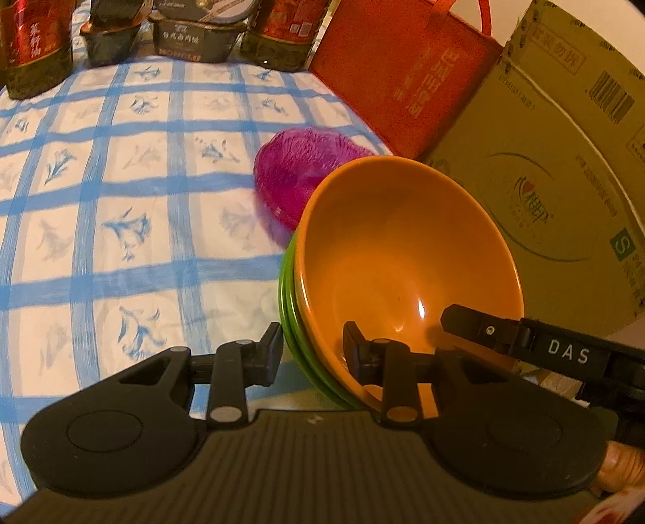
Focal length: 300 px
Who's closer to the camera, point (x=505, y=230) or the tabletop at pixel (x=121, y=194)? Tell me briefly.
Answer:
Looks like the tabletop at pixel (x=121, y=194).
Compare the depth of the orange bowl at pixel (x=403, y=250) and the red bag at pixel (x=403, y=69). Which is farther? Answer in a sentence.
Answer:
That would be the red bag.
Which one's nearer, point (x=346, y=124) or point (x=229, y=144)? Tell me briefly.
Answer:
Point (x=229, y=144), I think.
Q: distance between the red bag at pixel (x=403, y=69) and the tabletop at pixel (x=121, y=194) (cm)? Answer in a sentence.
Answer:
They're about 46.0 cm apart.
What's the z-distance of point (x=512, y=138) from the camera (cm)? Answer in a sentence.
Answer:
The camera is 32.9 cm from point (x=512, y=138).
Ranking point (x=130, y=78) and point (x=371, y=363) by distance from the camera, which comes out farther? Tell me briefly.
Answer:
Farther: point (x=130, y=78)
